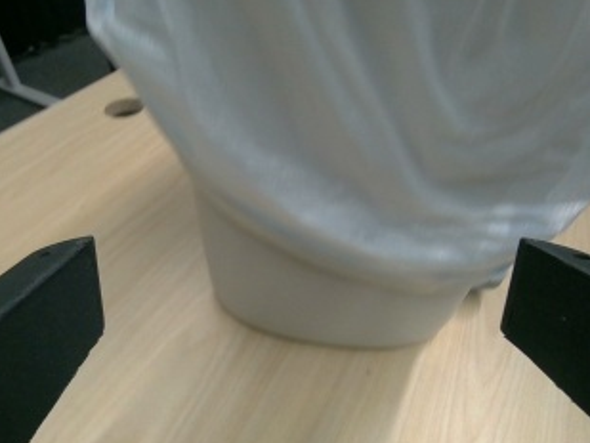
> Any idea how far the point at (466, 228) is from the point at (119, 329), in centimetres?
23.0 centimetres
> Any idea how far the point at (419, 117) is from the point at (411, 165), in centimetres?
1.9 centimetres
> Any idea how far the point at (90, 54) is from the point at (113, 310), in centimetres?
231.4 centimetres
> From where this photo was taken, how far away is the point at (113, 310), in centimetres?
28.9 centimetres
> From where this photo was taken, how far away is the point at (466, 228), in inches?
7.3 inches
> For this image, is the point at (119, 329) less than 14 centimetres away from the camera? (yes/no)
No
